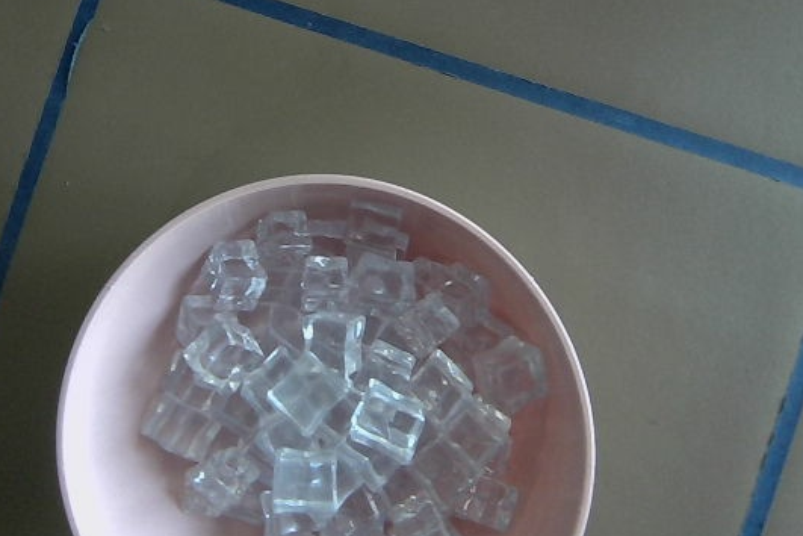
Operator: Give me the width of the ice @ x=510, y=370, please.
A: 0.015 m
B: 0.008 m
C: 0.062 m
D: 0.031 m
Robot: D: 0.031 m
